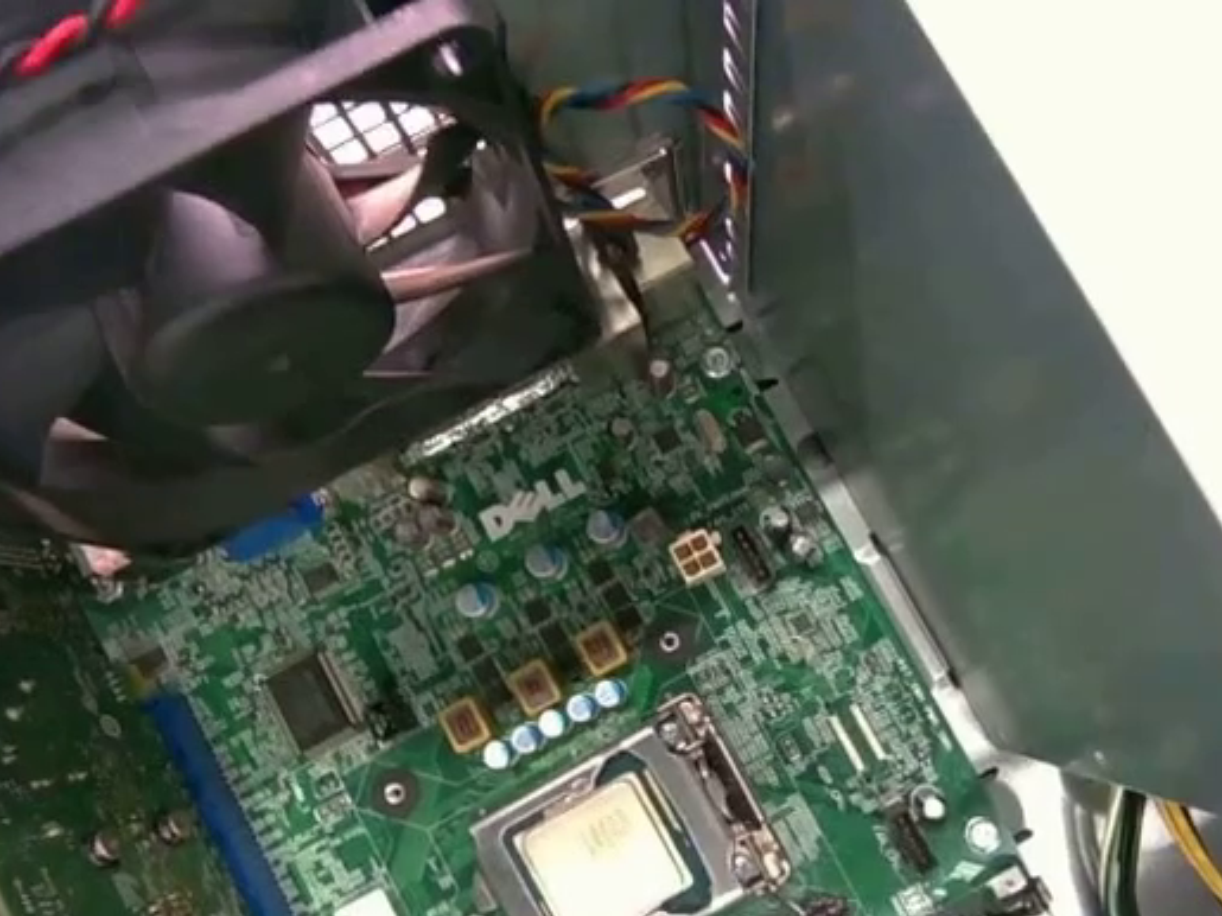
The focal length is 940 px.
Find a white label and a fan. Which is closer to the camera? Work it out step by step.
White label: at (530, 504), depth ≈ 23.3 cm
Fan: at (202, 345), depth ≈ 12.4 cm
Depths: 12.4 < 23.3
Closer: fan
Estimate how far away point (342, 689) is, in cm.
22.7
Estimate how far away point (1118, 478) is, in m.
0.105
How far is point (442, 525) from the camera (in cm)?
22.4
